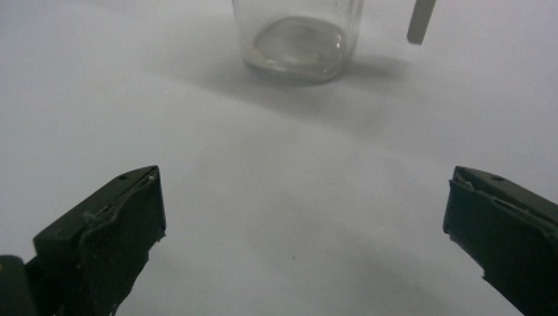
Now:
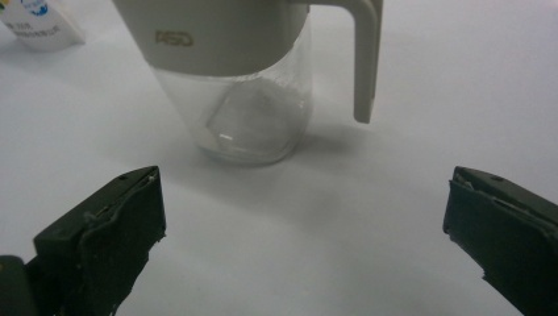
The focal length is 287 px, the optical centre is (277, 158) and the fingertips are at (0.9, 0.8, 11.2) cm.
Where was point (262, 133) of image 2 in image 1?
[310, 56]
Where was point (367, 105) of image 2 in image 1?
[425, 24]
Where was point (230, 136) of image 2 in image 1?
[279, 57]
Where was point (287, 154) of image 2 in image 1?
[336, 76]
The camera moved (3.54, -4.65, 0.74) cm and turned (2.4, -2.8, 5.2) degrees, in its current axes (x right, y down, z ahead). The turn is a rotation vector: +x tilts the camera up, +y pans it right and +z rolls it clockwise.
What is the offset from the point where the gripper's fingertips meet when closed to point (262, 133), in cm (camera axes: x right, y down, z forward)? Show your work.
In image 1: (310, 56)
Lens distortion: small
Corrected for the turn = (310, 56) rotated by (-2.4, 2.8, -5.2) degrees = (315, 66)
Disparity in y = 66 - 133 = -67 px
Pixels from centre = 66 - 158 = -92 px
Depth = (focal length * move down - pixels from centre * move ahead) / disparity = (287 * (-4.65) - (-92) * 0.74) / (-67) = (-1334.55 - (-68.08)) / (-67) = -1266.47 / (-67) = 18.9 cm
Right of the camera = (x - centre x) * depth / focal length = (262 - 277) * 18.9 / 287 = -1.0 cm
Down from the camera = (y - centre y) * depth / focal length = (133 - 158) * 18.9 / 287 = -1.6 cm
Offset = (right, down, depth) - fingertips = (-1.0, -1.6, 18.9) - (0.9, 0.8, 11.2) = (-1.9, -2.4, 7.7) cm
Between the fingers? no
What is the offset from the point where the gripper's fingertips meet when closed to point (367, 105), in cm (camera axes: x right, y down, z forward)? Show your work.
In image 1: (425, 24)
Lens distortion: small
Corrected for the turn = (425, 24) rotated by (-2.4, 2.8, -5.2) degrees = (428, 22)
Disparity in y = 22 - 105 = -83 px
Pixels from centre = 22 - 158 = -136 px
Depth = (focal length * move down - pixels from centre * move ahead) / disparity = (287 * (-4.65) - (-136) * 0.74) / (-83) = (-1334.55 - (-100.64)) / (-83) = -1233.91 / (-83) = 14.9 cm
Right of the camera = (x - centre x) * depth / focal length = (367 - 277) * 14.9 / 287 = 4.7 cm
Down from the camera = (y - centre y) * depth / focal length = (105 - 158) * 14.9 / 287 = -2.8 cm
Offset = (right, down, depth) - fingertips = (4.7, -2.8, 14.9) - (0.9, 0.8, 11.2) = (3.8, -3.6, 3.7) cm
Between the fingers? no
